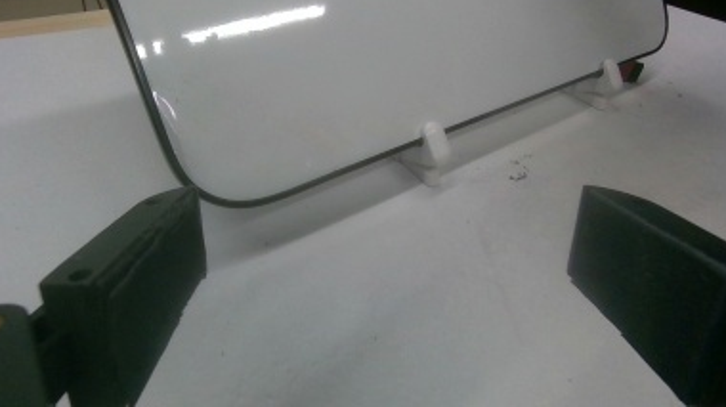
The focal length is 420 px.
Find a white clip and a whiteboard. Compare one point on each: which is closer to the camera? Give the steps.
White clip: pixel (423, 159), depth: about 22.3 cm
Whiteboard: pixel (308, 48), depth: about 18.8 cm
Depths: 18.8 < 22.3
Answer: whiteboard
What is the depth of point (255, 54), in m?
0.18
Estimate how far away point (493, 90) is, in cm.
24.1
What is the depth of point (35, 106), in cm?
25.6
